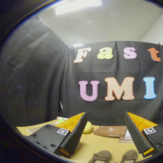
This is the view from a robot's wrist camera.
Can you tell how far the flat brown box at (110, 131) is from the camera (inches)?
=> roughly 17.9 in
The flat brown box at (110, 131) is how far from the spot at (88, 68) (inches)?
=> roughly 38.8 in
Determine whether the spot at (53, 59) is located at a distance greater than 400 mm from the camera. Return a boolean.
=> true
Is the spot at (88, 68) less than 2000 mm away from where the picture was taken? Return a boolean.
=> true
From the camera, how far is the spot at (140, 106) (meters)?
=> roughly 0.628 m
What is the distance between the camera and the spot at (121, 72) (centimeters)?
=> roughly 85.2 cm
